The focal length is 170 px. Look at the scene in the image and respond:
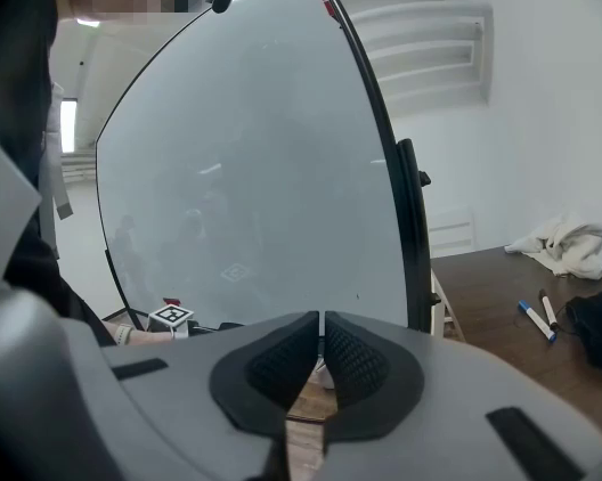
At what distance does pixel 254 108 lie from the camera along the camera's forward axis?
0.252 m

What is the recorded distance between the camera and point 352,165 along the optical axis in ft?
0.753

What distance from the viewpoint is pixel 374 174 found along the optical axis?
223 mm

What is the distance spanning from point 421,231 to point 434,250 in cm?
118.4

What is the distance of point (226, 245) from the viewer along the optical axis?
0.337m

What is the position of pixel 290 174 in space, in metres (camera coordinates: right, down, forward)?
(-0.019, -0.103, 0.262)

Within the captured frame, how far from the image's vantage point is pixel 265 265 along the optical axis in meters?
0.319

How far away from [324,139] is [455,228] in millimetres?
1300

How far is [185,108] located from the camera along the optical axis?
29.6 centimetres

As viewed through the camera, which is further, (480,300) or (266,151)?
(480,300)

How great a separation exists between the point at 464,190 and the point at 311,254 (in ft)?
4.333

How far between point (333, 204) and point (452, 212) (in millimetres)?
1243

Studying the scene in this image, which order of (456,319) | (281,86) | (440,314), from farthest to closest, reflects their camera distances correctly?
(440,314)
(456,319)
(281,86)

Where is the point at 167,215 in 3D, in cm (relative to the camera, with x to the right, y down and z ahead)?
(-33.7, -5.6, 38.2)

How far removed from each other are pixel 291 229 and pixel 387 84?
57.53 inches

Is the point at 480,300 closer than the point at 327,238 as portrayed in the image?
No

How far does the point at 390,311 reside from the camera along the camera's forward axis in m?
0.266

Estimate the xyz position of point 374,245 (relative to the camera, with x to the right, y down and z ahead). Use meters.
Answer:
(0.112, 0.009, 0.248)

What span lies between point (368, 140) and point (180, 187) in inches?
15.45

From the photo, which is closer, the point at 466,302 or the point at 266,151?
the point at 266,151

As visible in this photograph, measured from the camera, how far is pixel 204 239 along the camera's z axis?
0.354 m

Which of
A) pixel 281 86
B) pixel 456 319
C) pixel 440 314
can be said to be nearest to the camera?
pixel 281 86

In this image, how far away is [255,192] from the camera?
288mm
